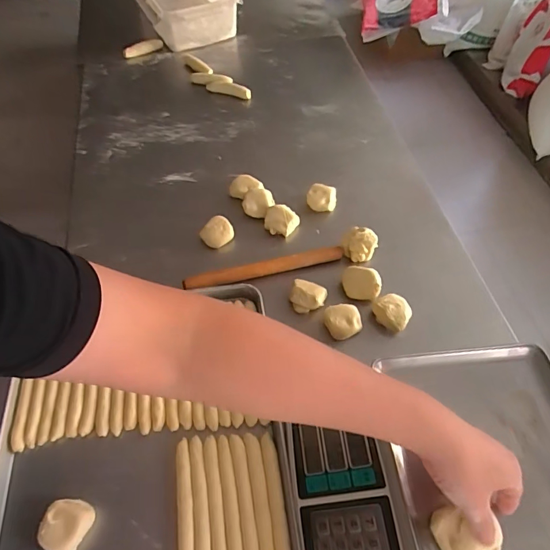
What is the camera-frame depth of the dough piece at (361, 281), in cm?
73.1
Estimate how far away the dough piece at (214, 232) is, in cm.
80.7
